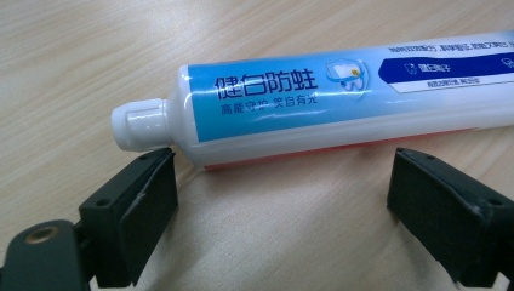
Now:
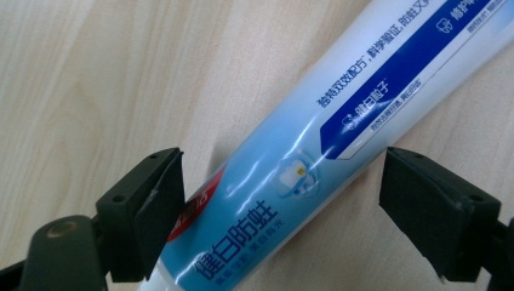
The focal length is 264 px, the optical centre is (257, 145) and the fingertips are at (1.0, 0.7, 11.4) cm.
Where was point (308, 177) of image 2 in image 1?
[358, 80]
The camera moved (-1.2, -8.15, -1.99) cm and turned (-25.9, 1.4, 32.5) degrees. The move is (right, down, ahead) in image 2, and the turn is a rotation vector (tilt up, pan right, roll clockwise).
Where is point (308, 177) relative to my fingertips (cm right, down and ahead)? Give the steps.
Same point in image 1: (358, 80)
Lens distortion: small
With the camera's turn undone = (358, 80) rotated by (25.9, -1.4, -32.5) degrees = (275, -130)
Parallax in y = -130 - 177 = -307 px
Pixels from centre = -130 - 145 = -275 px
Depth = (focal length * move down - pixels from centre * move ahead) / parallax = (264 * (-8.15) - (-275) * (-1.99)) / (-307) = (-2151.6 - 547.25) / (-307) = -2698.85 / (-307) = 8.8 cm
Right of the camera = (x - centre x) * depth / focal length = (308 - 257) * 8.8 / 264 = 1.7 cm
Down from the camera = (y - centre y) * depth / focal length = (177 - 145) * 8.8 / 264 = 1.1 cm
Offset = (right, down, depth) - fingertips = (1.7, 1.1, 8.8) - (1.0, 0.7, 11.4) = (0.7, 0.4, -2.6) cm
Would closing now pinch that exact spot? maybe
